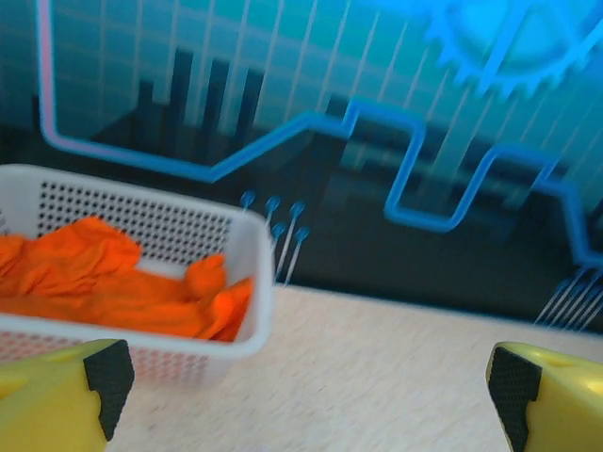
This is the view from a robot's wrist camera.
**What's the along-axis gap between the gripper tips and the orange fabric seen at <76, 273>, in cm? Answer in a sentence.**
Along where the gripper points, the separation between its tips and the orange fabric seen at <76, 273> is 28.9cm.

**Does the orange fabric seen at <76, 273> appear on the right-hand side relative to the gripper?**
No

